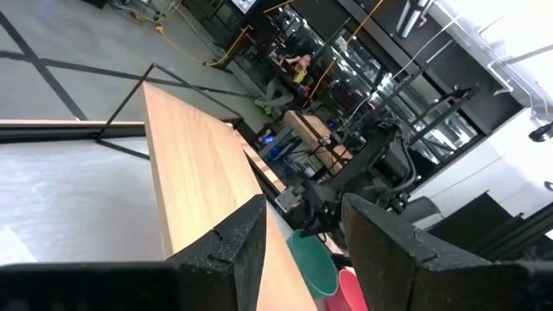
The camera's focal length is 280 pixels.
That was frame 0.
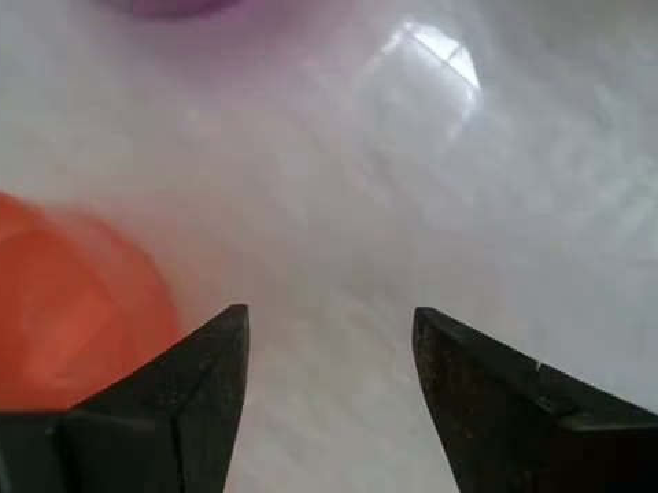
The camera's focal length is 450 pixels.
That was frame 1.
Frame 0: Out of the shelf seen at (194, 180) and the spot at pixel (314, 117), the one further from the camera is the spot at pixel (314, 117).
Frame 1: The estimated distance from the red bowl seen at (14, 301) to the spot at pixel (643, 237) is 23 cm.
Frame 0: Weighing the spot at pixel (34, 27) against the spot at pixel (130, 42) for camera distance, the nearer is the spot at pixel (34, 27).
